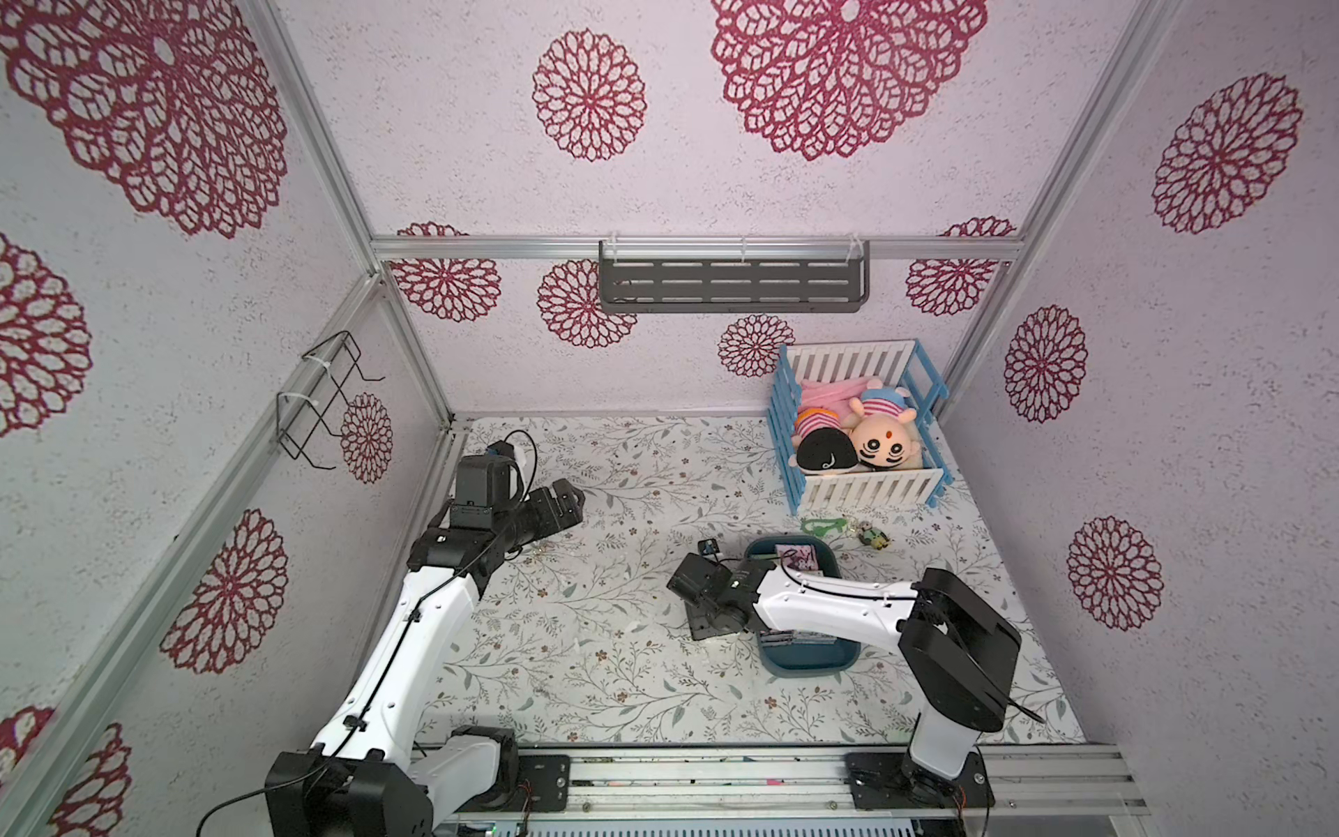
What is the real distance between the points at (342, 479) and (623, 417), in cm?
58.9
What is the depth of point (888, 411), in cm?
104.2
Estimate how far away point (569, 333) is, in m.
1.121
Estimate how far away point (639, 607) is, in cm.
93.5
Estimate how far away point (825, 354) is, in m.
1.090
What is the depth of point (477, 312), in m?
1.074
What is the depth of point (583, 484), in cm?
111.4
